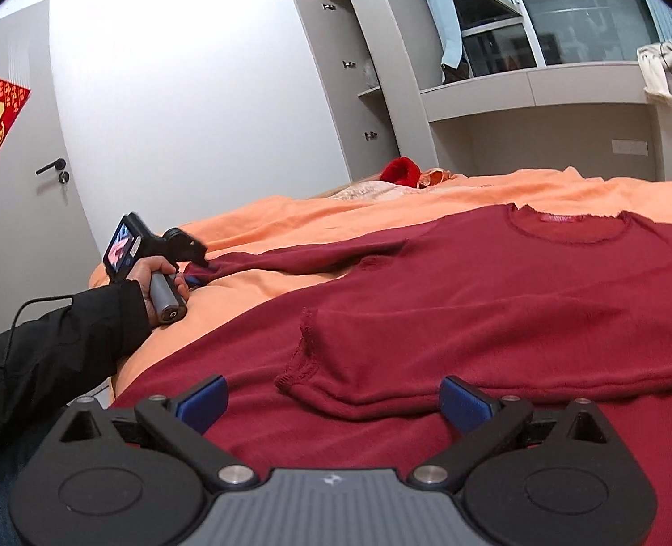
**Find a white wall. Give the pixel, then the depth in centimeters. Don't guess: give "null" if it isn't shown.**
195,99, 153 centimeters

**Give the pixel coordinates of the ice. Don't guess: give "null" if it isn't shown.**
null

